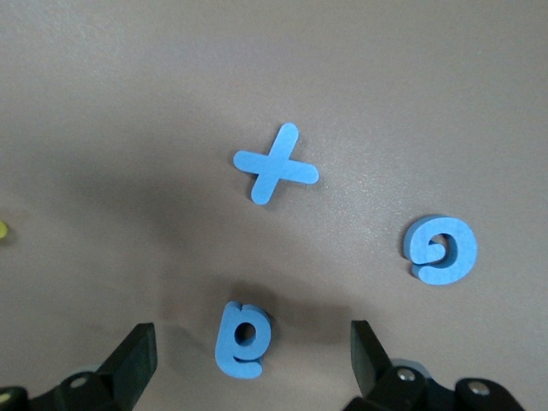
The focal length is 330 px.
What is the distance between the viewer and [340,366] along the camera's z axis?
0.525 feet

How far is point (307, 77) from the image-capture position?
0.15 metres

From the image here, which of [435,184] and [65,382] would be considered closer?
[65,382]

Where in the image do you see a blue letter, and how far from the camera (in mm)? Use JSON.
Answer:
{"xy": [241, 339], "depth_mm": 158}

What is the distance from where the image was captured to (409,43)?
14.9cm

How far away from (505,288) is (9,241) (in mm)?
234

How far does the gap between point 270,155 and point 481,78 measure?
0.10 metres

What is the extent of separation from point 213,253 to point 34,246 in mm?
81

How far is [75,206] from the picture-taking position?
149 mm

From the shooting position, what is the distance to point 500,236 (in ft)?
0.52

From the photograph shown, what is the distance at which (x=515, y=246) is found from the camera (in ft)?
0.52

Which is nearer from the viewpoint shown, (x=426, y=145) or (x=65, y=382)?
(x=65, y=382)

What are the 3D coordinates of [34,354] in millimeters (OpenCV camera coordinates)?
(-113, 69, 154)

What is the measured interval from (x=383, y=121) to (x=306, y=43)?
49 mm

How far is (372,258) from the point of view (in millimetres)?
156

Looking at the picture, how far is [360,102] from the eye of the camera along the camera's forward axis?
150 mm

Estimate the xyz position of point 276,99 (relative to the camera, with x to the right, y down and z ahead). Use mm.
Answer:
(0, -48, 149)
